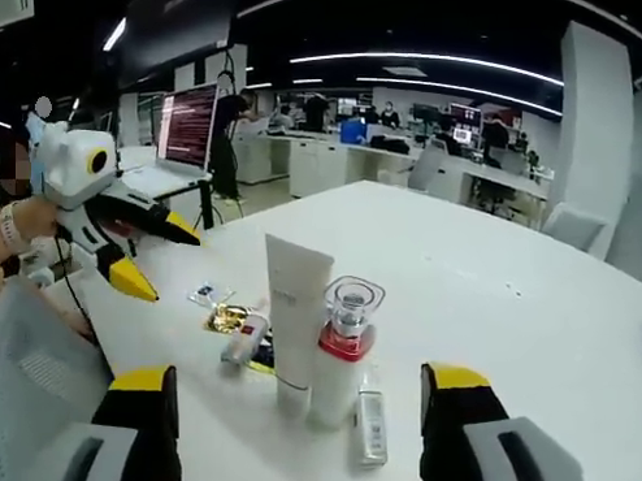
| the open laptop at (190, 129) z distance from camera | 0.632m |
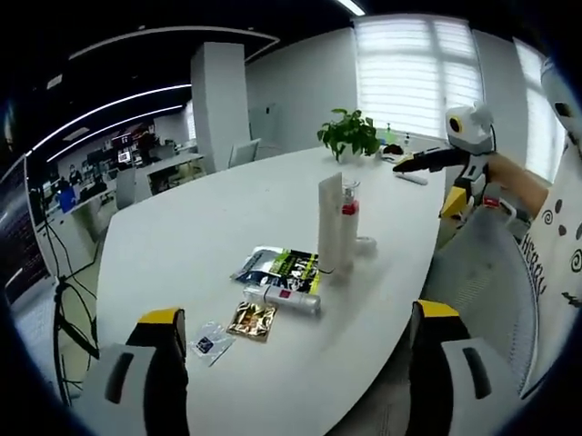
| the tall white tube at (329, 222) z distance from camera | 0.256m |
